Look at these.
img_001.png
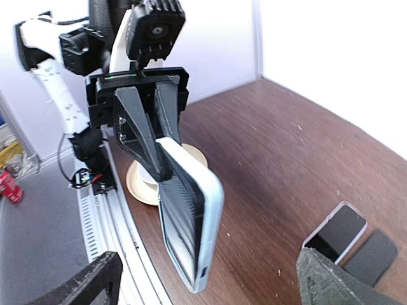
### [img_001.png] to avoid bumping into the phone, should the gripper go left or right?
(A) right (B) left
(B) left

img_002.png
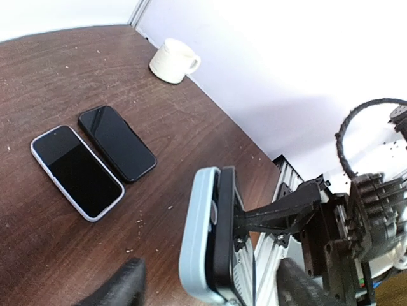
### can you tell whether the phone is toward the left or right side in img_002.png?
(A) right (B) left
(B) left

